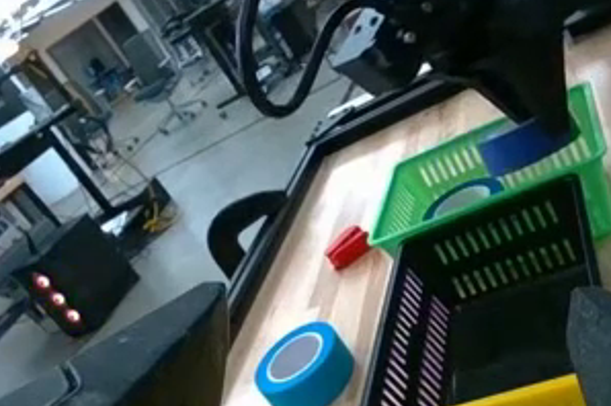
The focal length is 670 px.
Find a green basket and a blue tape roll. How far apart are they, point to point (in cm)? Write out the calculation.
Green basket: at (443, 167), depth ≈ 49.7 cm
Blue tape roll: at (306, 368), depth ≈ 40.8 cm
Offset in the image plane ≈ 16.2 cm
Depth offset = 49.7 - 40.8 = 8.9 cm
Distance = √(offset in the image plane² + depth offset²) = √(16.2² + 8.9²) = 18.5 cm
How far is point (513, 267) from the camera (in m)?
0.394
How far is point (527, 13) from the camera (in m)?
0.315
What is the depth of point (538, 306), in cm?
37.2
